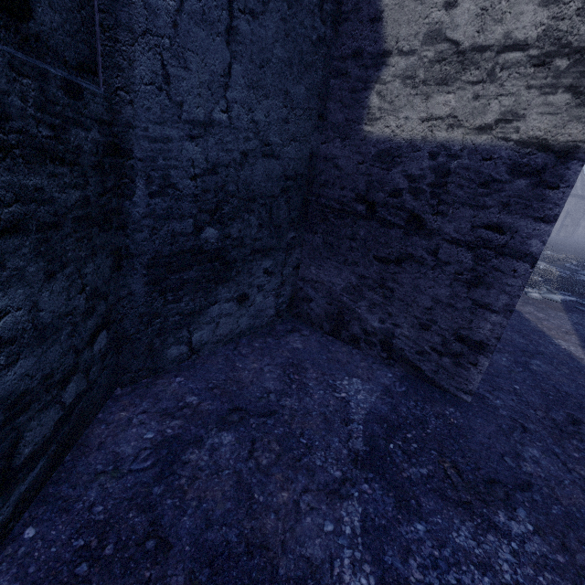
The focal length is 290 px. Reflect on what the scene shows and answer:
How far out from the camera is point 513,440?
110 inches

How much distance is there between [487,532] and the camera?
1.94m

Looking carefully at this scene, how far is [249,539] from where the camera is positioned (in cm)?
169

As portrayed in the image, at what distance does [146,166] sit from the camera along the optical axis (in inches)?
83.4

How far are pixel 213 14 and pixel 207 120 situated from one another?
2.24ft

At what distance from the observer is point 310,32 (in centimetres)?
289

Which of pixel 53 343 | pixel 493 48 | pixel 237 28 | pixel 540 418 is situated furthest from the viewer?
pixel 540 418

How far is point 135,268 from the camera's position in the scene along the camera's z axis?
2311 mm

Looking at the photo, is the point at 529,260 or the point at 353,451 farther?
the point at 529,260

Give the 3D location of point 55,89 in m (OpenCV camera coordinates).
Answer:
(-1.13, -0.97, 1.40)

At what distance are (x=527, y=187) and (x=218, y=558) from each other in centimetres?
352

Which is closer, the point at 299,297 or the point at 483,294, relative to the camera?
the point at 483,294

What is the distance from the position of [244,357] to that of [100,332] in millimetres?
1537

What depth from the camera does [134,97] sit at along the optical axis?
191 centimetres

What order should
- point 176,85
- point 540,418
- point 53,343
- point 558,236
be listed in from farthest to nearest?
point 558,236, point 540,418, point 176,85, point 53,343

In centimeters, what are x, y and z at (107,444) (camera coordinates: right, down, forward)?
(-132, 108, 208)

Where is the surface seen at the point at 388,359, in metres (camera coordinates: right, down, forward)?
(1.21, 0.84, 3.66)

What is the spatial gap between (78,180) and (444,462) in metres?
3.28

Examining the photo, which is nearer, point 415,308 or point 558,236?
point 415,308

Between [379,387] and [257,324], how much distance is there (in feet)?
5.49

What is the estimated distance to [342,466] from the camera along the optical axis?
2.22 meters

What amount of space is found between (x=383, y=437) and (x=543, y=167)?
266 centimetres

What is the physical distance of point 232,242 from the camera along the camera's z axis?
119 inches
